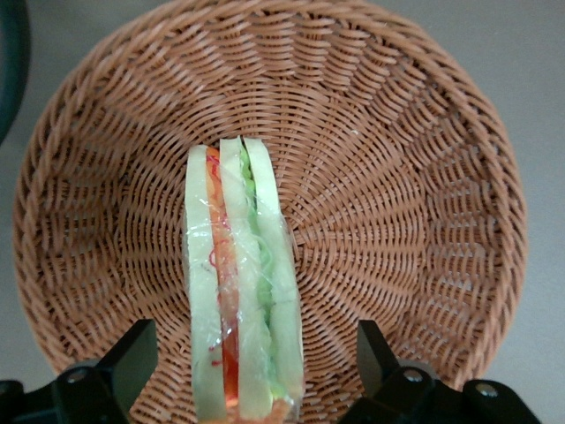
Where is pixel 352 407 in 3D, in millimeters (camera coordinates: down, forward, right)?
(47, 85, 17)

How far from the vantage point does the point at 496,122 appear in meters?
0.186

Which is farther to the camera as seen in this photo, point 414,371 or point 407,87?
point 407,87

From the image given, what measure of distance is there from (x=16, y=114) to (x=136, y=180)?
9.7 centimetres

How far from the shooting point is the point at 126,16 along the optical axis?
0.226 m

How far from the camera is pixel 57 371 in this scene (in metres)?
0.203

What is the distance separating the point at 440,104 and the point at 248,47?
0.377ft

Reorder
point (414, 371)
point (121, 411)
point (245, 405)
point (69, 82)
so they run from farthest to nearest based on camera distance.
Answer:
point (69, 82) → point (245, 405) → point (414, 371) → point (121, 411)

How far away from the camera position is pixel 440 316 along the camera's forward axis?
0.224 m

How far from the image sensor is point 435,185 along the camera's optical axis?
0.738 feet

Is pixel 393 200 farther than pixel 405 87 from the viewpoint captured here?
Yes

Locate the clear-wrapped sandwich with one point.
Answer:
(240,283)

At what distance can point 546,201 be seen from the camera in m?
0.251

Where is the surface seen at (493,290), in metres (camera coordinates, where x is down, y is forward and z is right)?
(0.043, 0.201, 0.123)

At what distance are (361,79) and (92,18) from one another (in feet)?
0.597

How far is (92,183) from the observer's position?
8.40 inches

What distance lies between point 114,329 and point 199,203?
118mm

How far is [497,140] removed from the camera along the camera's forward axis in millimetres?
186

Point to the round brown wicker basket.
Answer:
(397, 177)
